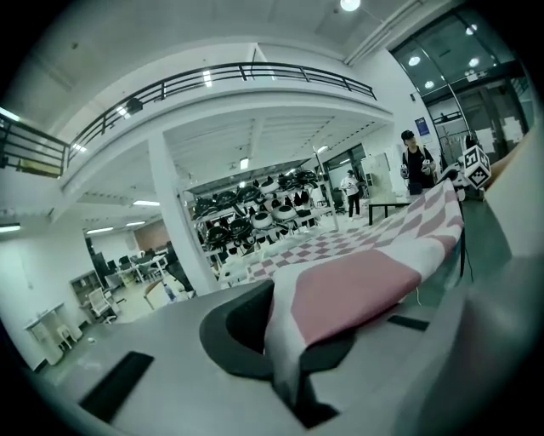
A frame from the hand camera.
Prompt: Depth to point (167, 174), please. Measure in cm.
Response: About 117.4 centimeters.

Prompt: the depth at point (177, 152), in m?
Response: 2.037 meters or so.

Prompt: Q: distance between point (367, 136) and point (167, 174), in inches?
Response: approx 214.7 inches

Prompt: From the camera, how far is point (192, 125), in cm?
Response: I'd say 128.7 centimeters.

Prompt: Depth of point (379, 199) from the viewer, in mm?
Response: About 1393 millimeters from the camera.

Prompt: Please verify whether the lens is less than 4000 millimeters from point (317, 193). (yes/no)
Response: No.

